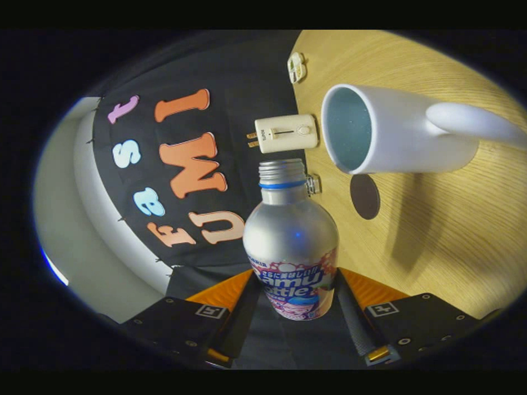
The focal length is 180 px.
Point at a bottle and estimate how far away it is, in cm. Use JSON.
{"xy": [290, 244], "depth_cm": 10.3}
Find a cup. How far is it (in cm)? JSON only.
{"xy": [394, 130], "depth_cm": 8.0}
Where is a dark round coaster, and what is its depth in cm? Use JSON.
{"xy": [364, 196], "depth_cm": 30.0}
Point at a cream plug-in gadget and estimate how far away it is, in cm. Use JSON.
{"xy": [285, 133], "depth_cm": 42.9}
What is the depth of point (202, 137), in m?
0.711
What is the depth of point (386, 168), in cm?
10.5
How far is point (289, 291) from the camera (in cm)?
11.6
